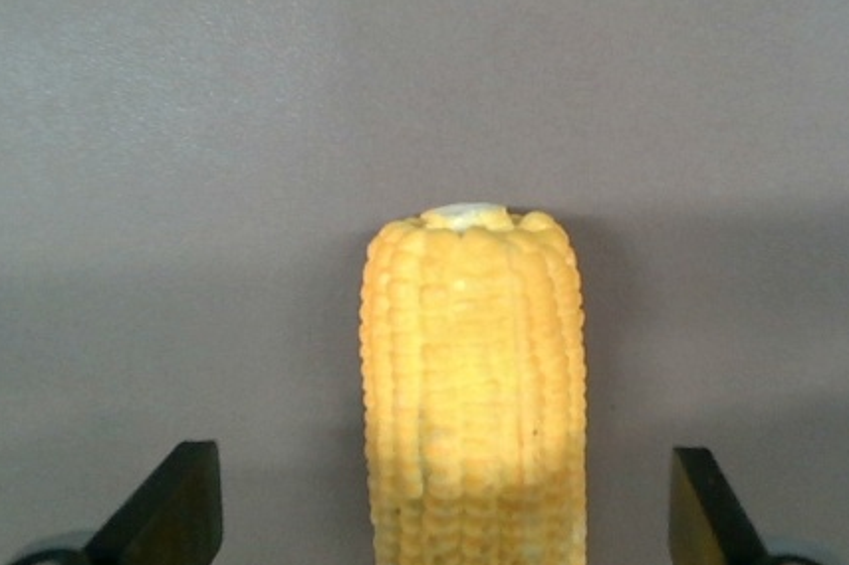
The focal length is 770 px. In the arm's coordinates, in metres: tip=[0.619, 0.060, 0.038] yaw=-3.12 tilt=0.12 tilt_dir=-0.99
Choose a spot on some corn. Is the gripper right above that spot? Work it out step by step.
Corn: at (473, 359)
Going straight down, the gripper lands at: (452, 464)
Offset right in the picture ≈ 0.005 m
Offset up in the picture ≈ 0.024 m
Picture right, in the arm's axes = (cos(yaw), sin(yaw)) = (cos(-3.12), sin(-3.12)) = (-1.000, -0.022)
Picture up, in the arm's axes = (-sin(yaw), cos(yaw)) = (0.022, -1.000)
Move = offset right · picture right + offset up · picture up = 0.005 · (-1.000, -0.022) + 0.024 · (0.022, -1.000) = (-0.004, -0.024) m
Target = tip + move = (0.619, 0.060) + (-0.004, -0.024) = (0.615, 0.036) m
Distance to move = √((-0.004)² + (-0.024)²) = 0.024 m
Lined up (within 0.02 m)? 0.024 ≥ 0.02, so no
